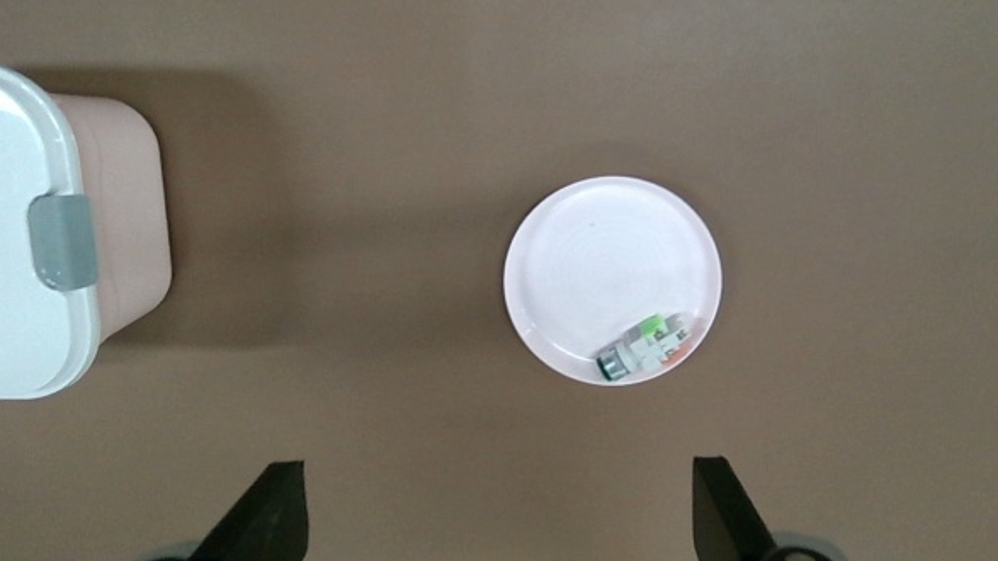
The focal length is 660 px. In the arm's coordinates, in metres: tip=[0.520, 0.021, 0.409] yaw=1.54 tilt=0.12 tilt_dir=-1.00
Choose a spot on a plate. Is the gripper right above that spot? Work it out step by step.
Plate: pixel (589, 249)
Going straight down, the gripper lands at: (573, 213)
Error right in the image ≈ 0.013 m
Error up in the image ≈ -0.032 m
Image right, in the arm's axes = (cos(yaw), sin(yaw)) = (cos(1.54), sin(1.54)) = (0.031, 1.000)
Image up, in the arm's axes = (-sin(yaw), cos(yaw)) = (-1.000, 0.031)
Move = error right × image right + error up × image up = 0.013 × (0.031, 1.000) + (-0.032) × (-1.000, 0.031) = (0.032, 0.012) m
New position = tip + move = (0.520, 0.021) + (0.032, 0.012) = (0.552, 0.033) m
Length of the move = √(0.032² + 0.012²) = 0.034 m
Lined up (within 0.02 m)? 0.034 ≥ 0.02, so no
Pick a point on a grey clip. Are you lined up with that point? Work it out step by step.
Grey clip: pixel (60, 243)
Going straight down, the gripper lands at: (573, 213)
Error right in the image ≈ -0.344 m
Error up in the image ≈ 0.004 m
Image right, in the arm's axes = (cos(yaw), sin(yaw)) = (cos(1.54), sin(1.54)) = (0.031, 1.000)
Image up, in the arm's axes = (-sin(yaw), cos(yaw)) = (-1.000, 0.031)
Move = error right × image right + error up × image up = -0.344 × (0.031, 1.000) + 0.004 × (-1.000, 0.031) = (-0.015, -0.344) m
New position = tip + move = (0.520, 0.021) + (-0.015, -0.344) = (0.505, -0.323) m
Length of the move = √((-0.015)² + (-0.344)²) = 0.344 m
Lined up (within 0.02 m)? 0.344 ≥ 0.02, so no
